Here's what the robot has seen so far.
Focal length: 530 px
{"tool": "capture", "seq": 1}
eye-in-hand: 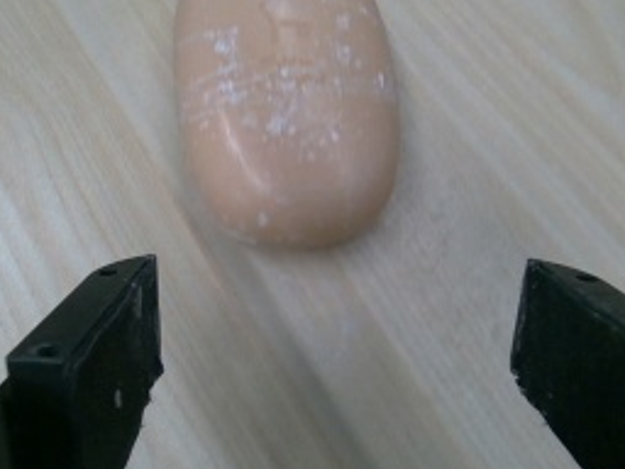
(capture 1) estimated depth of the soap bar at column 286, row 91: 13.1 cm
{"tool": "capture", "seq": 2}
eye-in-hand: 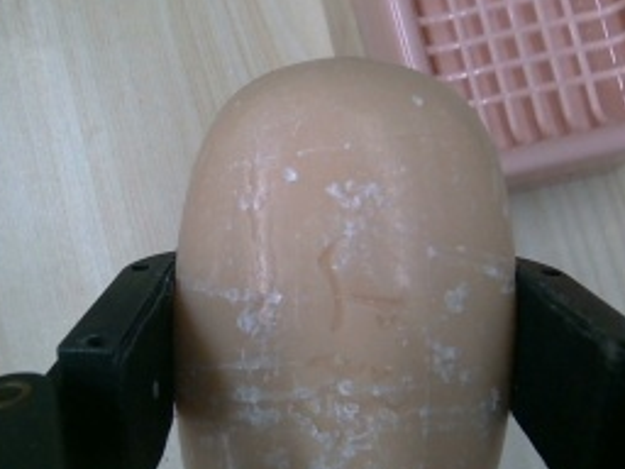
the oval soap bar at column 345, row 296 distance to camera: 7.2 cm
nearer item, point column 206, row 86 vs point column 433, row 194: point column 433, row 194
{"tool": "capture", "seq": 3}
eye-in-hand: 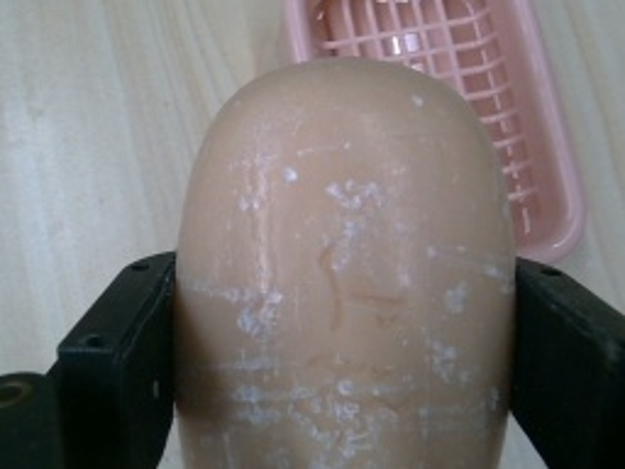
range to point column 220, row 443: 7.6 cm
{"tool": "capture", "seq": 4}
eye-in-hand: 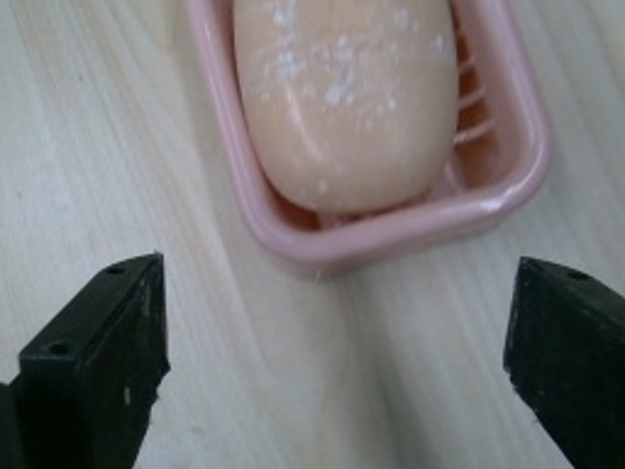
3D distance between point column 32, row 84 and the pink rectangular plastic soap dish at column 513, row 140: 15.9 cm
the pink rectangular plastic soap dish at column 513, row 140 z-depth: 14.8 cm
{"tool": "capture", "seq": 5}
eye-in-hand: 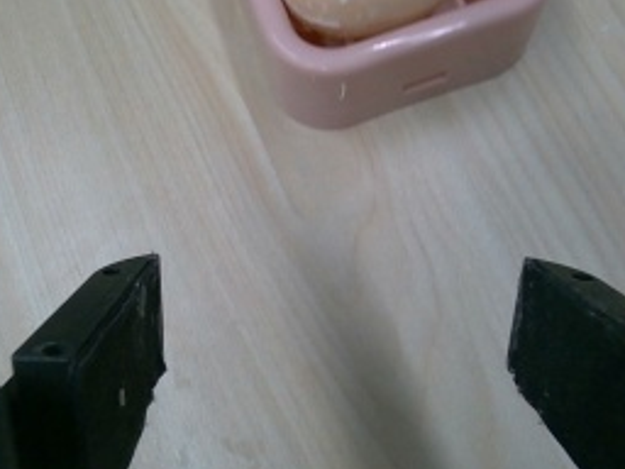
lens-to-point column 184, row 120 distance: 17.7 cm
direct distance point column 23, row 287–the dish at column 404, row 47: 13.8 cm
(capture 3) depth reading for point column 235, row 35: 21.5 cm
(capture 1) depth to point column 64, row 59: 15.8 cm
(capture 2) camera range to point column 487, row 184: 8.1 cm
